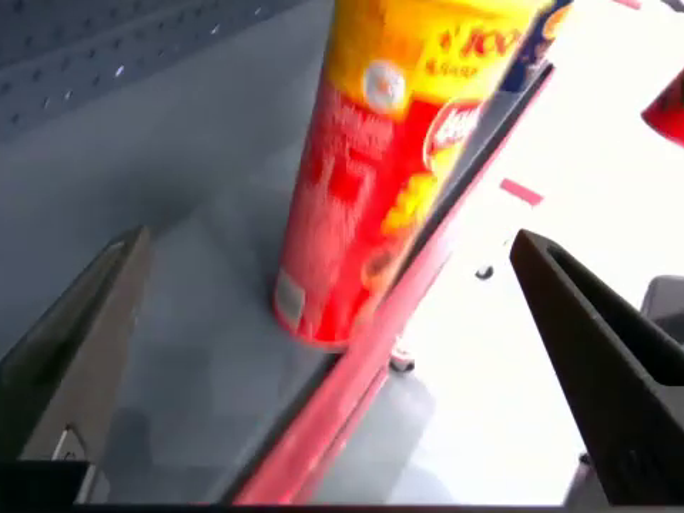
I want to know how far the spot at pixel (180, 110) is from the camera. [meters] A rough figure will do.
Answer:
It's roughly 0.40 m from the lens.
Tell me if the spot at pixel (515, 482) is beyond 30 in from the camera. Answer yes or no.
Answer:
yes
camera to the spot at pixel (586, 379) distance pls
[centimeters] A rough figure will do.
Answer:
The spot at pixel (586, 379) sits about 10 cm away.
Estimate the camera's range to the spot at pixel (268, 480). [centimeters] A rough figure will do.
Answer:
Depth: 23 cm.
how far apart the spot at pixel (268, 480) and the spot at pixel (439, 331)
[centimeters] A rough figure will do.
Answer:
roughly 136 cm
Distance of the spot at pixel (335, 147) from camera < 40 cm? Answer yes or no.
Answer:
yes
